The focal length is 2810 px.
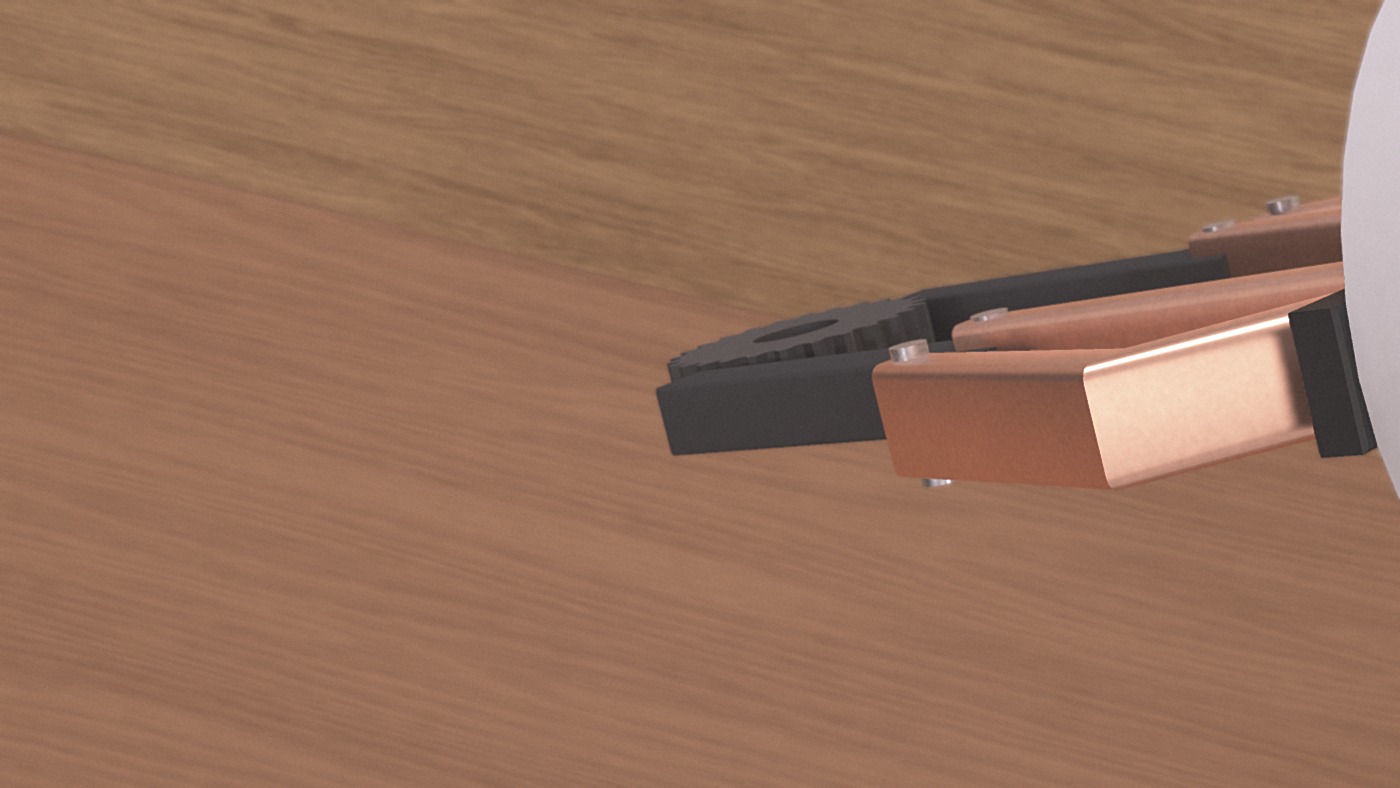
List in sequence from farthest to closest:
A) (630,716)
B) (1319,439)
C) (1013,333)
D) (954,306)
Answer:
(630,716) > (954,306) > (1013,333) > (1319,439)

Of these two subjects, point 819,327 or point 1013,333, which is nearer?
point 1013,333

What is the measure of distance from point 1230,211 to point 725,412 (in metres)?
1.422

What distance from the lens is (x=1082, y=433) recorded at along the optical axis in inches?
11.35

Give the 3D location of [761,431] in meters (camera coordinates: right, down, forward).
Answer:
(0.008, 0.005, 0.361)

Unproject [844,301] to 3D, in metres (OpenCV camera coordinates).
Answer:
(0.089, -0.057, 1.722)

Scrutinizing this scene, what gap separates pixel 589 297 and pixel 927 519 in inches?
3.90

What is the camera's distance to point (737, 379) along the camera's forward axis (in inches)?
14.27

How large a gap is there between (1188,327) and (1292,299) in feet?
0.045

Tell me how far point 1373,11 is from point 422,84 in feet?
2.015

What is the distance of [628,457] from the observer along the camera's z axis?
65.7 centimetres

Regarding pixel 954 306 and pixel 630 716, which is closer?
pixel 954 306

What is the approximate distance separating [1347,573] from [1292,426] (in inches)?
14.39

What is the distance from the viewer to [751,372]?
365 mm

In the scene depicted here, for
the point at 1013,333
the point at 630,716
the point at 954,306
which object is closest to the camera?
the point at 1013,333

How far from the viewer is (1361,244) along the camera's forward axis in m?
0.276

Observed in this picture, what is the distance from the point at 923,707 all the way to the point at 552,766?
8.4cm

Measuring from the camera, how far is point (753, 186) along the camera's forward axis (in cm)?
176.0

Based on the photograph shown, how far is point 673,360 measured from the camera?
15.66 inches

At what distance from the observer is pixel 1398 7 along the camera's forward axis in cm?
28.4

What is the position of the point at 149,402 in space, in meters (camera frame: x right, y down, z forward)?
(-0.131, 0.002, 0.667)

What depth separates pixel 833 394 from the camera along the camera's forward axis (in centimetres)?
34.9
